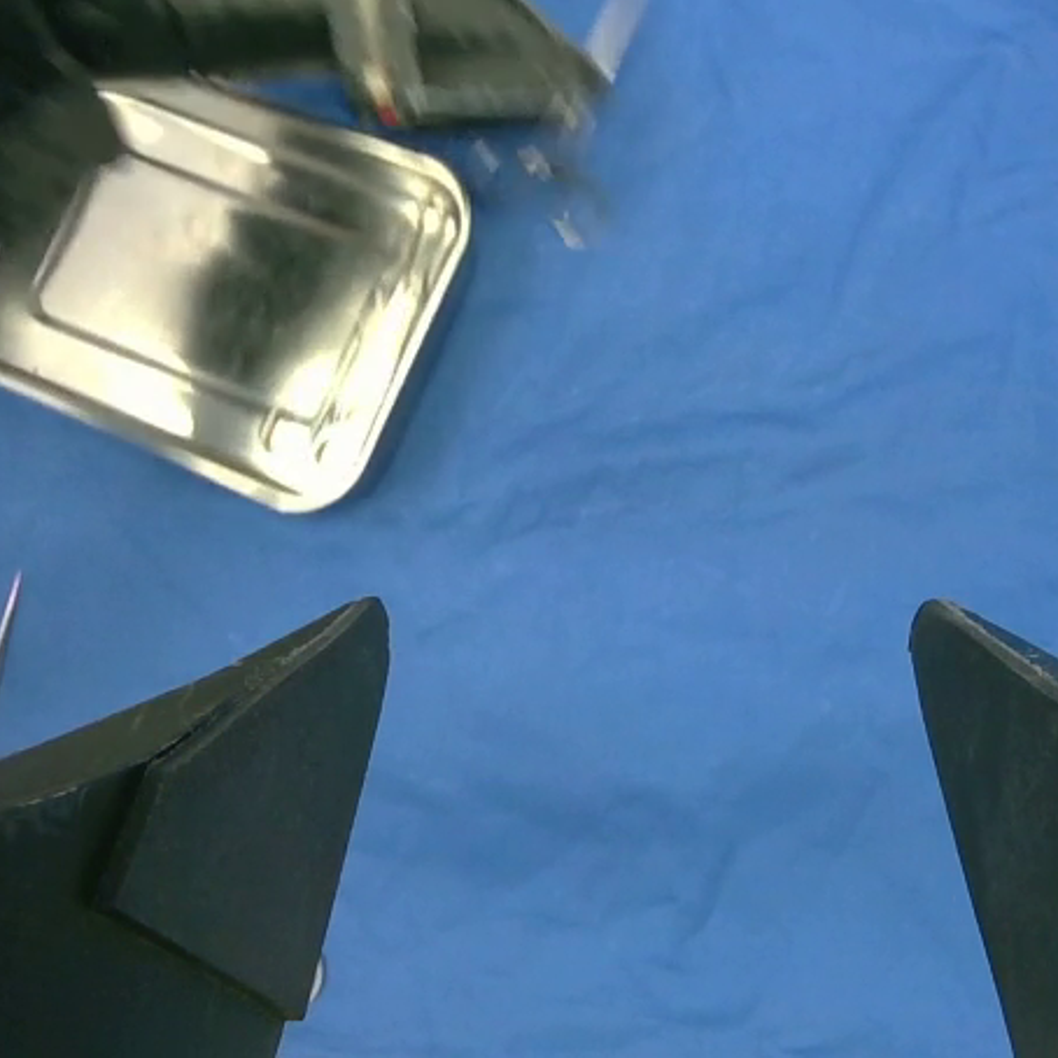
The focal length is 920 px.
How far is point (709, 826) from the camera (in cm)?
39.4
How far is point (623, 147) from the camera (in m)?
0.43
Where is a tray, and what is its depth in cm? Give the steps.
Pixel: (231, 299)
Endpoints: (114, 429), (259, 103)
Size in the image = √((259 - 114)² + (429 - 103)²) = 357 px
True size ≈ 17.2 cm
Distance = focal length × true size / size in the image = 920 × 17.2 / 357 = 44.3 cm
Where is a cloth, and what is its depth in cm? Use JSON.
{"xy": [837, 383], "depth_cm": 41.4}
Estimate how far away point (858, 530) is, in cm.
40.6
